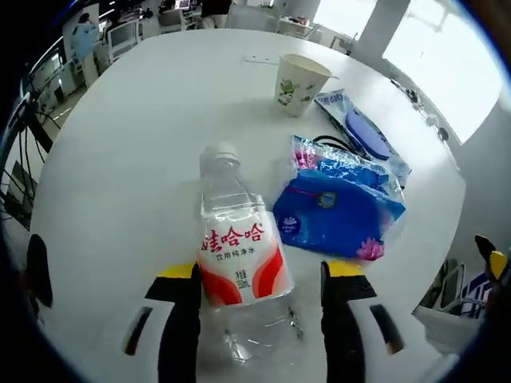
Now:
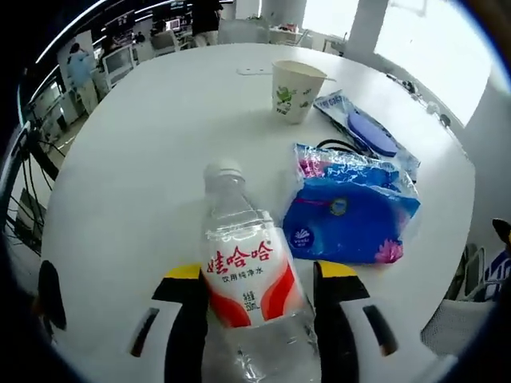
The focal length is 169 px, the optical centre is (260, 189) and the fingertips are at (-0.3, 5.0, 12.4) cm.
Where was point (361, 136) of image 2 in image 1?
[356, 136]
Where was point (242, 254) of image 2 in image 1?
[236, 234]
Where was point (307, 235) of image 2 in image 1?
[295, 223]
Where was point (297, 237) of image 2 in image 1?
[285, 223]
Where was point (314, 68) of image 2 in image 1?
[319, 64]
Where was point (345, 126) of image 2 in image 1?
[342, 124]
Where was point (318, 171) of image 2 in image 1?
[312, 164]
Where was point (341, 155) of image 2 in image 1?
[335, 152]
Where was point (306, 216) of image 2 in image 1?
[295, 205]
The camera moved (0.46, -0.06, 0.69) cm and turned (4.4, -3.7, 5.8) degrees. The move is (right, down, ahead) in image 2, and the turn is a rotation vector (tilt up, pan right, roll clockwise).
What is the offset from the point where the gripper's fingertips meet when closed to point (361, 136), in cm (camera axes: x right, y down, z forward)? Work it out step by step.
In image 1: (356, 136)
Lens distortion: too large to triangulate
Depth: about 22.1 cm
Right of the camera: about 15.8 cm
Down from the camera: about -8.4 cm
Offset = (right, down, depth) - fingertips = (15.8, -8.4, 22.1) - (-0.3, 5.0, 12.4) = (16.1, -13.4, 9.7) cm
Would closing now pinch that exact spot? no
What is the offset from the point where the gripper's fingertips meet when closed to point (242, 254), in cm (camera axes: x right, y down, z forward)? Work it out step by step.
In image 1: (236, 234)
Lens distortion: small
With the camera's turn undone = (236, 234) rotated by (-4.4, 3.7, -5.8) degrees = (252, 250)
Shift in x = 252 - 242 = 10 px
Pixels from centre = 252 - 260 = -8 px
Depth = (focal length * move right - pixels from centre * move ahead) / shift = (169 * 0.46 - (-8) * 0.69) / 10 = (77.74 - (-5.52)) / 10 = 83.26 / 10 = 8.3 cm
Right of the camera: about -1.0 cm
Down from the camera: about 3.4 cm
Offset = (right, down, depth) - fingertips = (-1.0, 3.4, 8.3) - (-0.3, 5.0, 12.4) = (-0.7, -1.6, -4.1) cm
Would closing now pinch that exact spot? maybe
